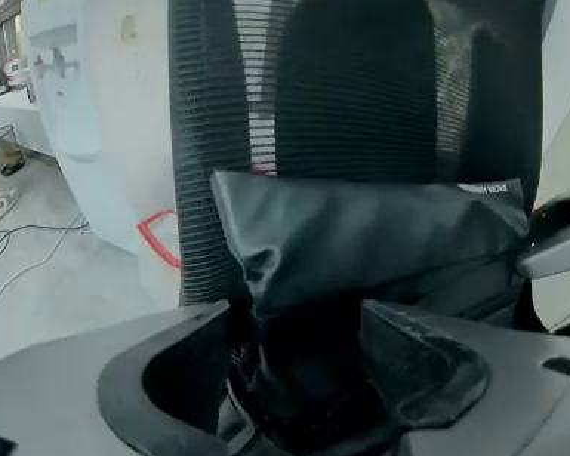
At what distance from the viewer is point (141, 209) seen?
0.60 metres

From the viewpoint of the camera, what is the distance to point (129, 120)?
1.440 feet

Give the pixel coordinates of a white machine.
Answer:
[101,27]

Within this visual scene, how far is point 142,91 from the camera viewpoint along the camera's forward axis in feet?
1.42

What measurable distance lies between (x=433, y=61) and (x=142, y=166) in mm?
663

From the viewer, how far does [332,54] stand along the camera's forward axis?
106 millimetres

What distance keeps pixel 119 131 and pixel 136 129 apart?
5.6cm

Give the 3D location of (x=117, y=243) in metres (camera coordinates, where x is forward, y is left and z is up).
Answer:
(0.722, 0.612, -0.071)

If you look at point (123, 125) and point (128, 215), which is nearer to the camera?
point (123, 125)

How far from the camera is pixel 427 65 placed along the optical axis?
124mm

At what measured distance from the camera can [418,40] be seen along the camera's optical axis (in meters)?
0.12

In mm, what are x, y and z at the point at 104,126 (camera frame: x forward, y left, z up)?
(386, 402, 210)

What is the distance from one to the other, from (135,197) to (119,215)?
9.4 centimetres

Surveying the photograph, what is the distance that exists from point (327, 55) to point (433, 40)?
102 mm

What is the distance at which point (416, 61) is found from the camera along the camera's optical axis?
12.1 cm

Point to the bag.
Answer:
(366, 243)

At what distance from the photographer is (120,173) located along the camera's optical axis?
1.589 feet
